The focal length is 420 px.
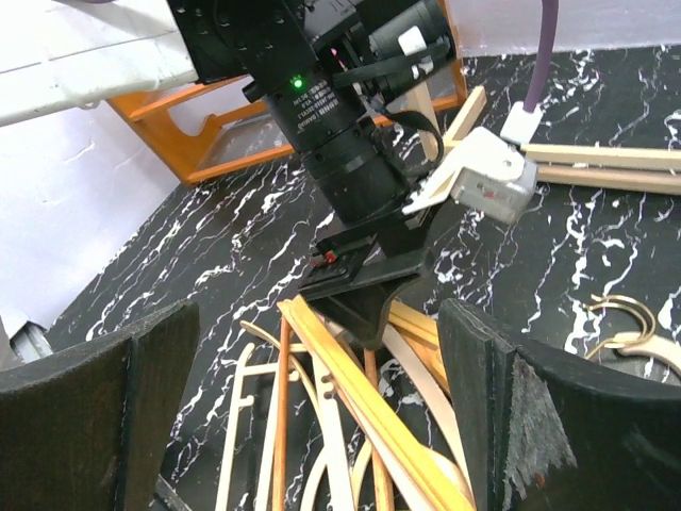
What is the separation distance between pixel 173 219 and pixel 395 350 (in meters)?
0.515

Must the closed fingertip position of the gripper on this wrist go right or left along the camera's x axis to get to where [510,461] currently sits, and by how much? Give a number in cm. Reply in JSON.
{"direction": "right", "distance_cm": 4.6}

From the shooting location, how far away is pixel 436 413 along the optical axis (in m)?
0.316

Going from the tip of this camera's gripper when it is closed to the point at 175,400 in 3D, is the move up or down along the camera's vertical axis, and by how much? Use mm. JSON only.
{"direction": "down", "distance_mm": 26}

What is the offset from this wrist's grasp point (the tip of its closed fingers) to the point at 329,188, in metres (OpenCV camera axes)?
(0.000, -0.065, 0.136)

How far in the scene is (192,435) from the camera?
43.8cm

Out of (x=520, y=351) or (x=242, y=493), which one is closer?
(x=520, y=351)

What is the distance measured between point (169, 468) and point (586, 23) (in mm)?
724

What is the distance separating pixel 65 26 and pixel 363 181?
0.584 ft

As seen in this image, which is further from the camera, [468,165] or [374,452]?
[374,452]

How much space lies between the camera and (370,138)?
27.4 cm

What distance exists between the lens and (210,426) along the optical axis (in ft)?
1.431

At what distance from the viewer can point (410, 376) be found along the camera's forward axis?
1.113 ft

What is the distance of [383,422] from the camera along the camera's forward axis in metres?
0.301

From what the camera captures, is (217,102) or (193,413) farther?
(217,102)

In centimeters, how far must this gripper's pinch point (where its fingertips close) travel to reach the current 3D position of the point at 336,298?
15.3

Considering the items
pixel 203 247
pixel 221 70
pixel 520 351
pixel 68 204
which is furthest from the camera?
pixel 68 204

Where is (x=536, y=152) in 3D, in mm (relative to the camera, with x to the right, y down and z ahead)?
(197, -108, 420)

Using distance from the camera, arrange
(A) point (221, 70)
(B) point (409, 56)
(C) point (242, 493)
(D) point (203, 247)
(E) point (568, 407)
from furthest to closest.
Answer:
(D) point (203, 247) > (C) point (242, 493) > (B) point (409, 56) > (A) point (221, 70) > (E) point (568, 407)

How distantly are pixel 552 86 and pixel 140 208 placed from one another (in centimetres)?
70.0

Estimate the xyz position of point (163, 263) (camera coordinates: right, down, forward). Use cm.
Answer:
(-27.9, 0.6, 65.3)

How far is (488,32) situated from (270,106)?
1.675ft

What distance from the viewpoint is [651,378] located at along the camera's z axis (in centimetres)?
30.3

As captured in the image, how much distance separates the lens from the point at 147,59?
0.217 meters

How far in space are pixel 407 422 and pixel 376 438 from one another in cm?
5.9

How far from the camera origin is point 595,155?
38.8 centimetres

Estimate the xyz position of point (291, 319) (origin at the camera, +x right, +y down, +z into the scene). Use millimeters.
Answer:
(-48, 57, 399)
